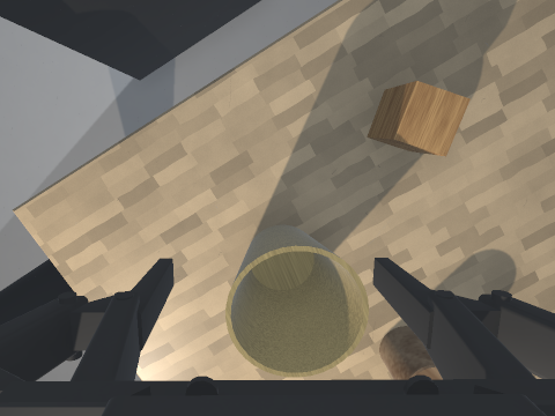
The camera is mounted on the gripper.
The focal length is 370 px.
Q1. Depth estimate for the cup at [295, 305], please.
(A) 41.3 cm
(B) 61.3 cm
(C) 27.8 cm
A1. (C) 27.8 cm

Q2. Depth estimate for the block at [419, 118], please.
(A) 23.1 cm
(B) 41.5 cm
A2. (A) 23.1 cm

Q3. Depth estimate for the surface at [312, 67], please.
(A) 26.9 cm
(B) 40.8 cm
(C) 62.1 cm
(D) 94.3 cm
A3. (A) 26.9 cm

Q4. Depth estimate for the cylinder at [406, 355], please.
(A) 56.0 cm
(B) 28.5 cm
A4. (B) 28.5 cm

Q5. Depth estimate for the surface at [485, 153], please.
(A) 29.3 cm
(B) 57.7 cm
(C) 113.7 cm
(D) 14.9 cm
A5. (A) 29.3 cm

Q6. Depth estimate for the surface at [246, 291], please.
(A) 16.8 cm
(B) 26.0 cm
A6. (B) 26.0 cm

